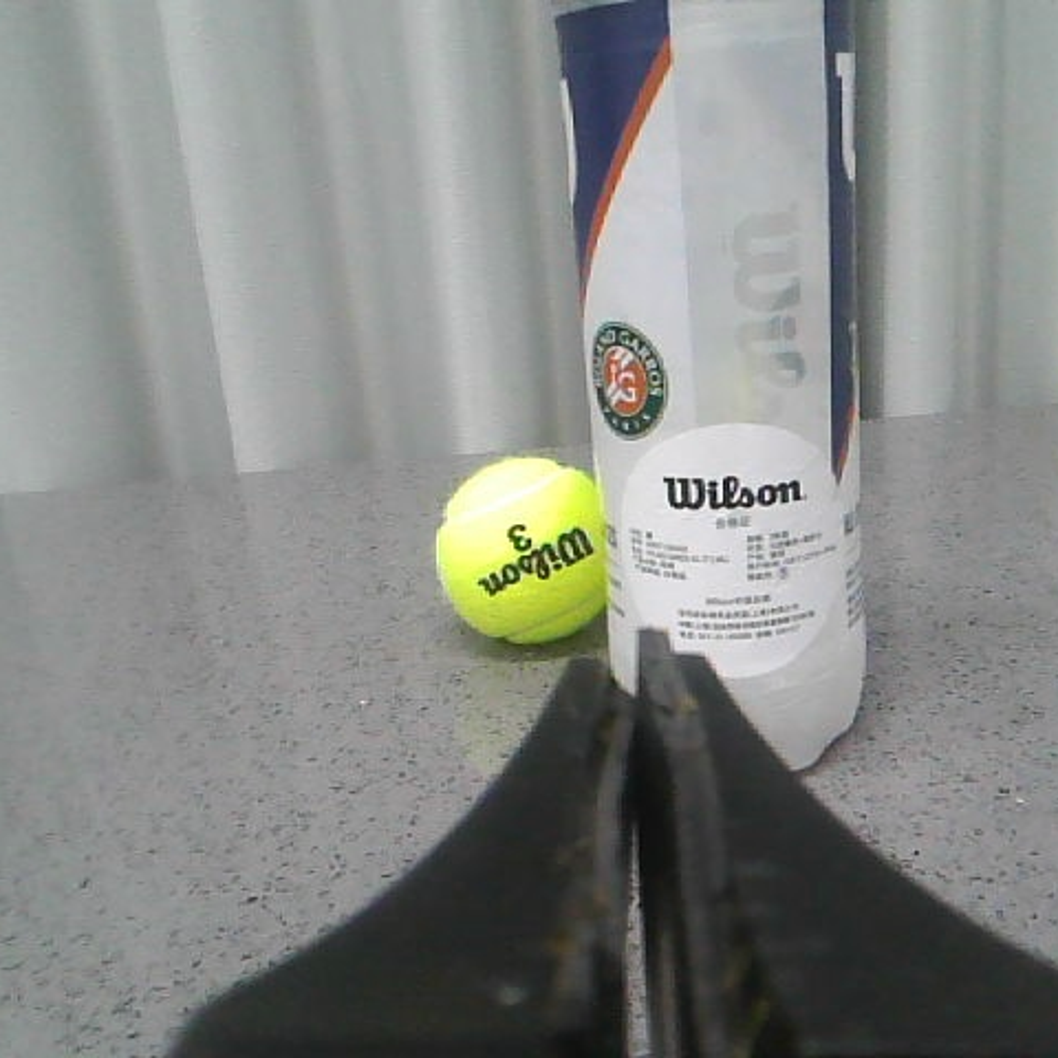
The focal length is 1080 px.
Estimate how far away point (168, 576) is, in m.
0.494
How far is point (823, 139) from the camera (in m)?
0.254
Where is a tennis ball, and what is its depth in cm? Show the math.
Location: (523, 563)
Opposite edges: (521, 457), (521, 642)
Size in the image = 642 - 457 = 185 px
Real size ~ 6.6 cm
Distance from the camera = focal length * real size / size in the image = 1080 * 6.6 / 185 = 38.5 cm
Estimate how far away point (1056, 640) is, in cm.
36.8
